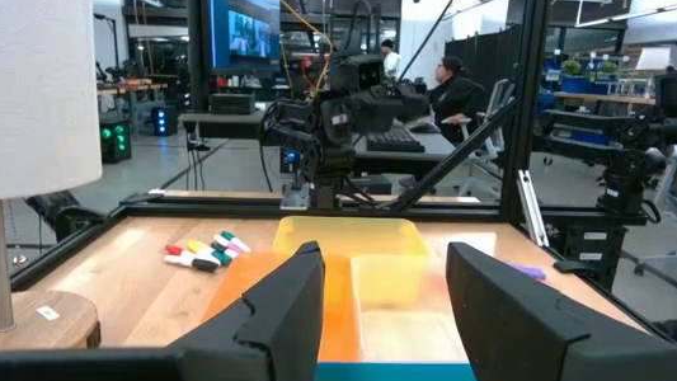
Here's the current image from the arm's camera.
How far away does point <579, 277> sit from the point where this was shot?
0.581 meters or so.

Range to point <13, 183>?
Maybe 0.290 meters.

Which has the larger depth value, the capped markers seen at <207, 252> or point <52, 180>?
The capped markers seen at <207, 252> are farther.

Distance, the capped markers seen at <207, 252> to point <235, 241>?
Close to 0.051 meters.

Estimate the distance between the camera and point <235, 241>.
Roughly 0.647 meters from the viewpoint.

What is the true 3D distance from point <579, 277> to point <568, 318>?
Around 0.611 meters.

the depth at point <565, 315>?
Around 0.065 meters.

Quick check: how far is point <13, 183> from point <565, 315>?
Around 0.349 meters.

